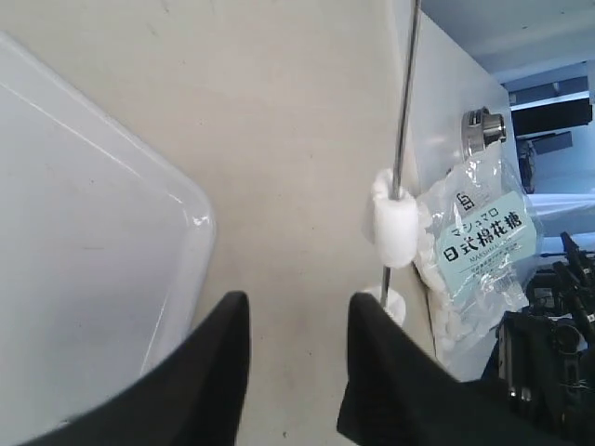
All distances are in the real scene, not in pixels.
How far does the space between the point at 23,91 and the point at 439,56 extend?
96.0cm

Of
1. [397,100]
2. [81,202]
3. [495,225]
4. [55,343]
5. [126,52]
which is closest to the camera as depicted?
[55,343]

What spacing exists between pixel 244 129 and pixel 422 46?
0.649 m

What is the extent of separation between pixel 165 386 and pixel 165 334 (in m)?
0.223

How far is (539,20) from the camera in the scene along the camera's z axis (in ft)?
4.426

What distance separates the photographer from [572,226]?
366.7cm

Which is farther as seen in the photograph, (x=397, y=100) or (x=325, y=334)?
(x=397, y=100)

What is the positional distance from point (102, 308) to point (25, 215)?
0.064 m

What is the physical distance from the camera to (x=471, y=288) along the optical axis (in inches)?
28.13

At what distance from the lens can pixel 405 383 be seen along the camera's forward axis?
76 millimetres

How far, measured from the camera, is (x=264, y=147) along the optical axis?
415 millimetres

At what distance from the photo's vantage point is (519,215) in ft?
2.337

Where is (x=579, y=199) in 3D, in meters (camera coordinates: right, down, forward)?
(2.311, -0.024, 3.769)

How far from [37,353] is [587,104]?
598.2 centimetres

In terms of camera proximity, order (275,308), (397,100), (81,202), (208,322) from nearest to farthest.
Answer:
(208,322)
(81,202)
(275,308)
(397,100)

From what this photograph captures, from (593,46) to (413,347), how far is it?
78.07 inches

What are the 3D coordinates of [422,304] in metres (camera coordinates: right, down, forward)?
(0.197, 0.160, 0.718)

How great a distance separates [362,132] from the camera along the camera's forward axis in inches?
24.14

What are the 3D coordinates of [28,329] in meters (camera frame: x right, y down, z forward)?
(-0.127, 0.060, 0.219)

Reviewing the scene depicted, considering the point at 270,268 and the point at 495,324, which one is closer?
the point at 270,268

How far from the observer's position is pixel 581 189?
535.3 cm

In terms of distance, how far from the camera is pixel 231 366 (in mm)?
95

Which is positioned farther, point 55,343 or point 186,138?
point 186,138
